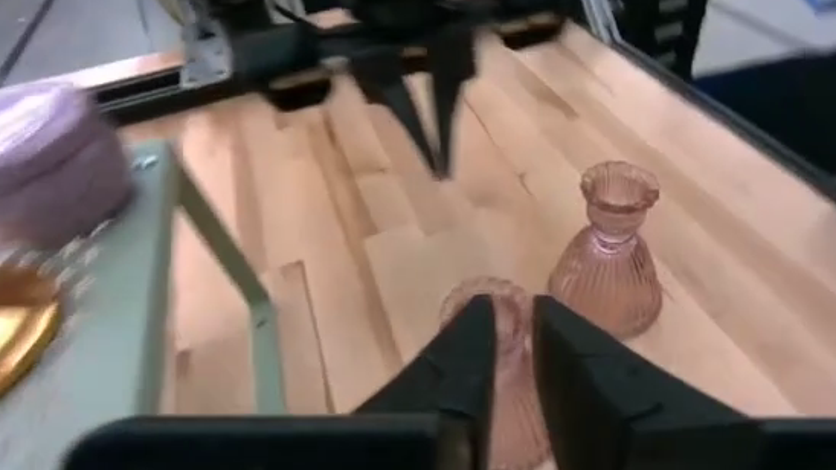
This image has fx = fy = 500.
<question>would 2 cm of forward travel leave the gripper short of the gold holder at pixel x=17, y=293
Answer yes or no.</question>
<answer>Yes.</answer>
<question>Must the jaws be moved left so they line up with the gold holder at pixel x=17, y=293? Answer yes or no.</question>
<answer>Yes.</answer>
